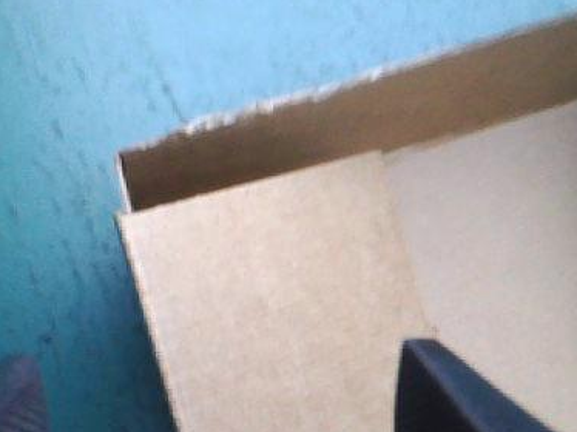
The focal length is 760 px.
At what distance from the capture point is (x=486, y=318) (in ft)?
1.028

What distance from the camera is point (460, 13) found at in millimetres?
324

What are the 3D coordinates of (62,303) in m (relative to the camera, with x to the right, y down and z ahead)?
(-0.088, 0.034, 0.292)

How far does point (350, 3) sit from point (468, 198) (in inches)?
3.64

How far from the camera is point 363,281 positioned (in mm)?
229

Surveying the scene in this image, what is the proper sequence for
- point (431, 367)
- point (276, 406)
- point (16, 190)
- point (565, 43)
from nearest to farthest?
1. point (431, 367)
2. point (276, 406)
3. point (565, 43)
4. point (16, 190)

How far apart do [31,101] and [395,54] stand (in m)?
0.149

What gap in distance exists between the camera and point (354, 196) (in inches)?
9.15

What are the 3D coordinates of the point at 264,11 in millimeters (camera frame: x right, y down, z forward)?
(-10, -84, 311)

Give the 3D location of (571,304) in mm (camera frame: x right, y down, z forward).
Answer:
(112, 35, 319)

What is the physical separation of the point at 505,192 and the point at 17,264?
19.6cm

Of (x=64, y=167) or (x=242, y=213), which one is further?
(x=64, y=167)

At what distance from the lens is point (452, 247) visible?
31.3 centimetres

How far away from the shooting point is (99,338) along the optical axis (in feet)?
0.963

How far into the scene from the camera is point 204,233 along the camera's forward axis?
0.658 ft

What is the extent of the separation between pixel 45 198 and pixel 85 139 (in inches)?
1.11

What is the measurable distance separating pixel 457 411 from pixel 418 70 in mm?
138

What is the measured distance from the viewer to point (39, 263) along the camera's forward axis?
0.291 meters

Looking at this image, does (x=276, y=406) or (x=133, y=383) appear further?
(x=133, y=383)

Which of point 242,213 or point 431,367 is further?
point 242,213

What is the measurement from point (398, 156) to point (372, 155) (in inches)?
2.93

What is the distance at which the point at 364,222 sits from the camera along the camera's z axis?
0.766 feet

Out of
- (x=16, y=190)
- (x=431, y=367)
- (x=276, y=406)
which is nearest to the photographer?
(x=431, y=367)
